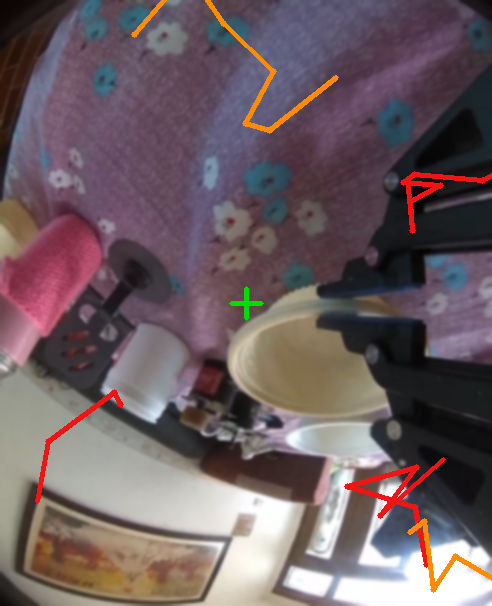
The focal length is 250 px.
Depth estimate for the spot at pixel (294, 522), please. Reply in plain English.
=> Maybe 2270 mm.
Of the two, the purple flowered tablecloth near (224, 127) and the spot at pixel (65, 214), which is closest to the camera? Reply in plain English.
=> The nearer one is the purple flowered tablecloth near (224, 127).
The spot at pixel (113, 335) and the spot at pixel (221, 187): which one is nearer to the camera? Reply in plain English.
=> The spot at pixel (221, 187) is in front.
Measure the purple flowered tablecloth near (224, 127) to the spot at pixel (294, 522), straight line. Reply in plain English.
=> Approximately 3790 mm.
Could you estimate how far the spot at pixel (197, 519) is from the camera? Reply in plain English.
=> Approximately 1447 mm.
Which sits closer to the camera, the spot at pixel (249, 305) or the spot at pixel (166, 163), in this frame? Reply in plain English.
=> The spot at pixel (166, 163) is in front.
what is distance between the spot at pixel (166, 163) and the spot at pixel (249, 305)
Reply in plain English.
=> Close to 131 mm.
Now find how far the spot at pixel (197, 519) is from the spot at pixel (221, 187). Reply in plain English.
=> My estimate is 2344 mm.
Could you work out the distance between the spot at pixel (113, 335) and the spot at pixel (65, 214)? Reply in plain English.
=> Roughly 140 mm.
